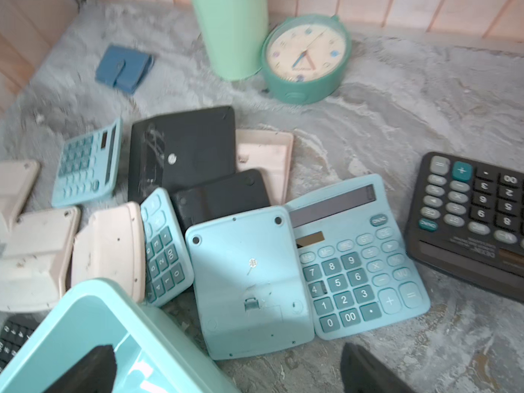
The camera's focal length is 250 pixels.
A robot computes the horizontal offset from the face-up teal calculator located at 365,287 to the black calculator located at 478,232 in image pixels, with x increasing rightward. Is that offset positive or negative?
positive

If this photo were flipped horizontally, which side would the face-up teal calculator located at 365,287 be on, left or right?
left

